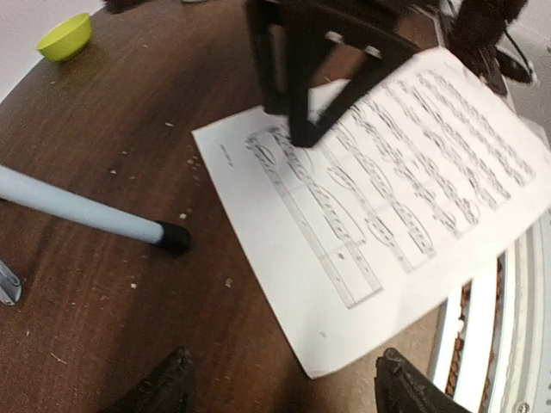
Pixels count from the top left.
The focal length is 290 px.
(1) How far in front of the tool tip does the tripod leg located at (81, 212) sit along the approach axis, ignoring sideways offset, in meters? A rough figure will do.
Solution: 0.04 m more.
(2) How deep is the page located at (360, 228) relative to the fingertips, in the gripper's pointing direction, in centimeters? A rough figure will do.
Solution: Approx. 11 cm.
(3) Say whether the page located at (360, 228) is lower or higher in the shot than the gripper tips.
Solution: The page located at (360, 228) is higher in the shot.
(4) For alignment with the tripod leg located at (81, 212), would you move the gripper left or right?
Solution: Hmm, left.
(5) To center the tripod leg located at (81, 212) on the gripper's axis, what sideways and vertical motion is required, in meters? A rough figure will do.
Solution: The gripper should go 0.10 m to the left and 0.04 m up.
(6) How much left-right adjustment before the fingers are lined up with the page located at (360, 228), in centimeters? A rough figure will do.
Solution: Best guess: 5 cm to the right.
